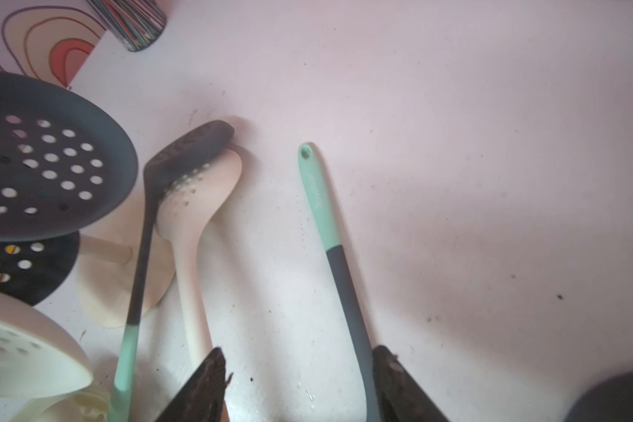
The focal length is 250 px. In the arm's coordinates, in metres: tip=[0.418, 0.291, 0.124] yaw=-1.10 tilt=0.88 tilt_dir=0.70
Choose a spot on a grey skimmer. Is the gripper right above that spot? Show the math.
Grey skimmer: pixel (338, 263)
Spot straight below the gripper: (335, 344)
Offset right in the image ≈ 0.007 m
Offset up in the image ≈ 0.057 m
Image right, in the arm's axes = (cos(yaw), sin(yaw)) = (cos(-1.10), sin(-1.10)) = (0.454, -0.891)
Image up, in the arm's axes = (-sin(yaw), cos(yaw)) = (0.891, 0.454)
Move = offset right * image right + offset up * image up = 0.007 * (0.454, -0.891) + 0.057 * (0.891, 0.454) = (0.054, 0.020) m
New position = tip + move = (0.418, 0.291) + (0.054, 0.020) = (0.472, 0.311) m
Distance to move = sqrt(0.054^2 + 0.020^2) = 0.058 m
Lined up (within 0.02 m)? 0.058 >= 0.02, so no
